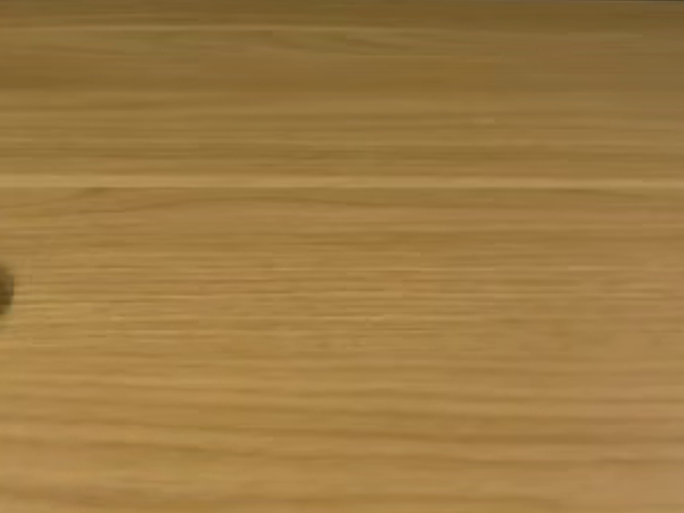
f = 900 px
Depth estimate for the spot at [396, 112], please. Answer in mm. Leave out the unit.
483
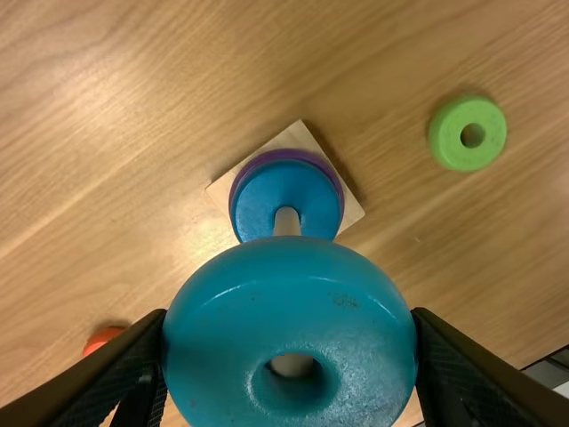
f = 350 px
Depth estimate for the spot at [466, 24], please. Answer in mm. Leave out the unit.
238
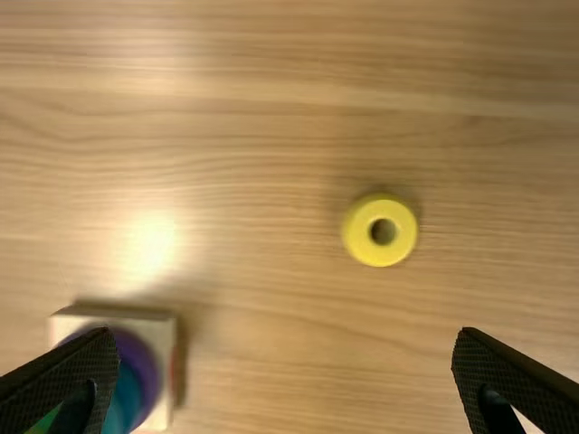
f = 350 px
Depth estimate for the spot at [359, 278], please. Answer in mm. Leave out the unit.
250
